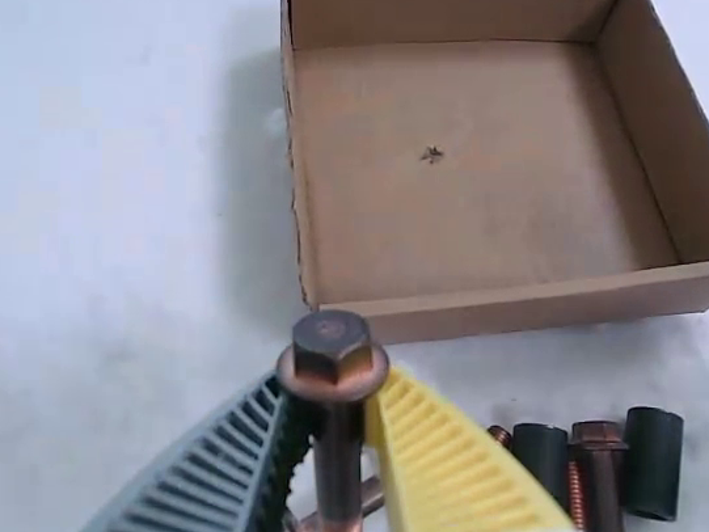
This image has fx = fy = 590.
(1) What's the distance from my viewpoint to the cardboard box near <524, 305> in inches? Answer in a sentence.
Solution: The camera sees the cardboard box near <524, 305> at a depth of 7.7 inches.
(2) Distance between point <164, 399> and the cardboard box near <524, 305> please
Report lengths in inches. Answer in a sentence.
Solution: The direct distance between point <164, 399> and the cardboard box near <524, 305> works out to 5.0 inches.
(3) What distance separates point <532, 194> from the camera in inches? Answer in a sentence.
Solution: Point <532, 194> lies at roughly 10.1 inches from the camera.
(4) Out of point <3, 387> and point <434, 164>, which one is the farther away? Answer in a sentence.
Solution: As for point <3, 387> and point <434, 164>, the farther away is point <434, 164>.
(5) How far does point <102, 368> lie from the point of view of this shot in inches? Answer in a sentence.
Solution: The camera is separated from point <102, 368> by 8.3 inches.
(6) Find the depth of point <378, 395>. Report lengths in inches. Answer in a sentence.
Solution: Measured from the camera, point <378, 395> is 4.3 inches away.
